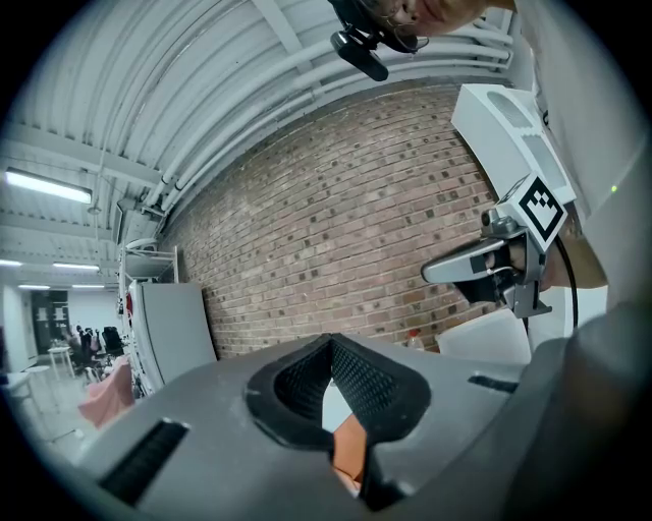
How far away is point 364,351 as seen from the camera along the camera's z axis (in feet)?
0.275

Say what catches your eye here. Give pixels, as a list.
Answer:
- orange container (349, 453)

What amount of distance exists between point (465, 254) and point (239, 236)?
48.60 inches

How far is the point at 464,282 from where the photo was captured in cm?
17.4

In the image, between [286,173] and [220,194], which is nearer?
[286,173]

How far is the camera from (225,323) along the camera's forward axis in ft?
3.546

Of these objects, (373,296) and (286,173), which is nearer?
(373,296)

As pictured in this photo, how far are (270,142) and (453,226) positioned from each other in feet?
4.600

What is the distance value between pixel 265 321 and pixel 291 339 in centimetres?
22.2

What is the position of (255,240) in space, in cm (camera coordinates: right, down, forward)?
(-49.9, -12.8, 99.8)

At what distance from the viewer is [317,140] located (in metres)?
0.891

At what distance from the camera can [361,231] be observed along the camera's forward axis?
767 millimetres

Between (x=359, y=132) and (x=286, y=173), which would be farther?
(x=286, y=173)

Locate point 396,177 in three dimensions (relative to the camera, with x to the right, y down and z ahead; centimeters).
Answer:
(36.4, -43.2, 71.7)

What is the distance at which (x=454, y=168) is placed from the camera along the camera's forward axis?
61.2 cm

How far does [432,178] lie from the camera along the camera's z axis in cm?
65.5

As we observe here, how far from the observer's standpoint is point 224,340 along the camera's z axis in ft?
3.566

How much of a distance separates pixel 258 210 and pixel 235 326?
898mm
